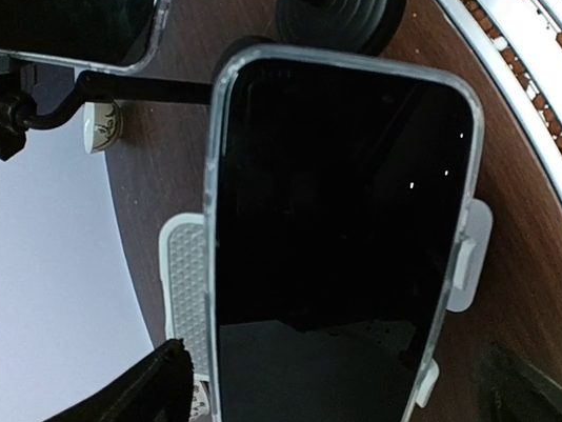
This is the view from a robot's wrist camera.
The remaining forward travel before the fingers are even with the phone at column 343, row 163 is 0.024 metres.
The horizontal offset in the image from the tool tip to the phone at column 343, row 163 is 0.002 metres right.
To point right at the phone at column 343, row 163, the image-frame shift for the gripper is up.
